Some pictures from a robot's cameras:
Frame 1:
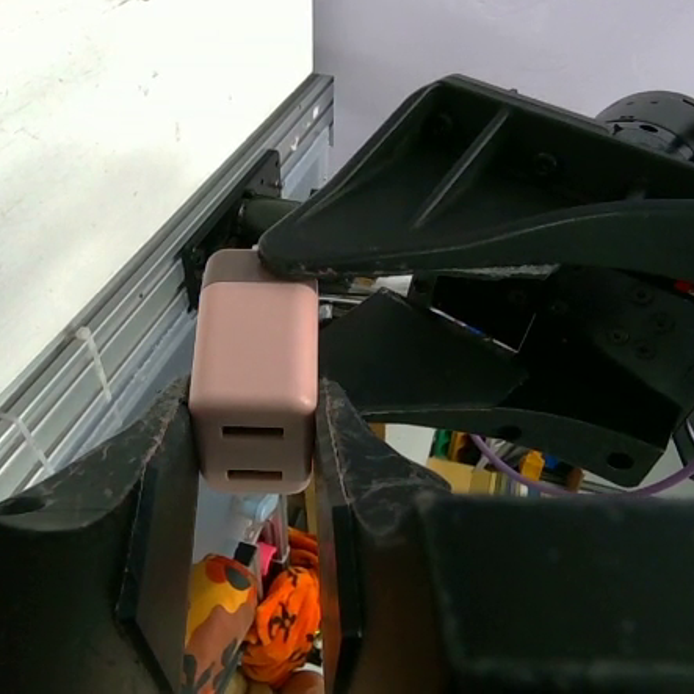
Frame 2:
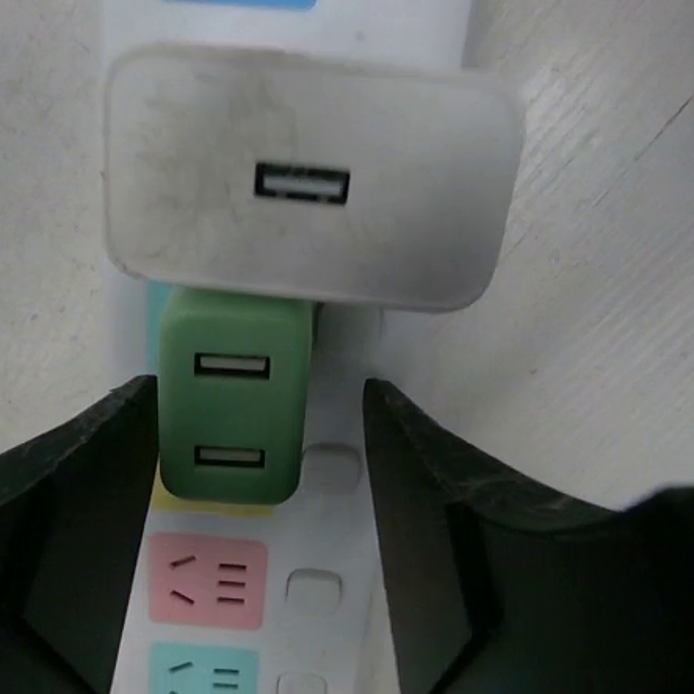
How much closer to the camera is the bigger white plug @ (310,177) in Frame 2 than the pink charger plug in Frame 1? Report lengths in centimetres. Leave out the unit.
4.8
